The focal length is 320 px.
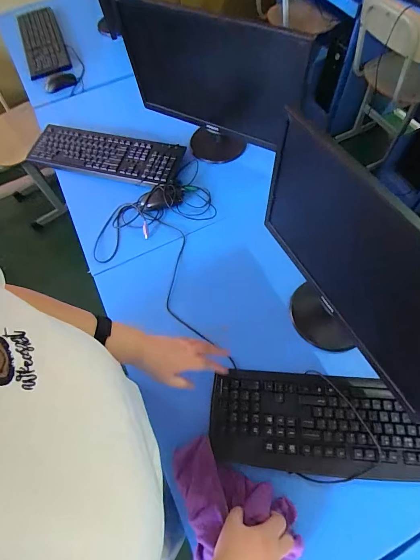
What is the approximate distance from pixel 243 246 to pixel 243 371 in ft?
0.984

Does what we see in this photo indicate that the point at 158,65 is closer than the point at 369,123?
Yes

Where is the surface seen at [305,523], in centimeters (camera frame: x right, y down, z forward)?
(15.7, 39.9, 52.5)

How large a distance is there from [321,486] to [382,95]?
5.426 feet

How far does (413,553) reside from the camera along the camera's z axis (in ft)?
1.640

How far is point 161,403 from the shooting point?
0.583 metres

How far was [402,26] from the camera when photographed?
1.170 meters

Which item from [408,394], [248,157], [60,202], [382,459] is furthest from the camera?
[60,202]

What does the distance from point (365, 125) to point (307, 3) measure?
27.36 inches

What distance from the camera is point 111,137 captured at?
0.929m

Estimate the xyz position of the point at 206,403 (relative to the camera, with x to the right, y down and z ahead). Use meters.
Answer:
(-0.006, 0.225, 0.586)

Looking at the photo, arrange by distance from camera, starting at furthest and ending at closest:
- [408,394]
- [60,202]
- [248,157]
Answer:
1. [60,202]
2. [248,157]
3. [408,394]

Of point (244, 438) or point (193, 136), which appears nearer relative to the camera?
point (244, 438)

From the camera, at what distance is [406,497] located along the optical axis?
52.6cm

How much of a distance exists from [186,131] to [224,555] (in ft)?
3.053

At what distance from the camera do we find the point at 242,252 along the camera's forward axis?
2.518 ft

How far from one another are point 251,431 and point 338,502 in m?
0.174

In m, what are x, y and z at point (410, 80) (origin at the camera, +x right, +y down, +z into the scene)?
(0.823, -0.819, 1.321)

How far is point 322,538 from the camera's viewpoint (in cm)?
51.5

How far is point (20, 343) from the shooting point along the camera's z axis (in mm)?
241

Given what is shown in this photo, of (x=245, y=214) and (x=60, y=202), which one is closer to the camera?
(x=245, y=214)

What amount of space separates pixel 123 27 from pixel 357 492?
109.1cm

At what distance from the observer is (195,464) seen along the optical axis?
21.77 inches
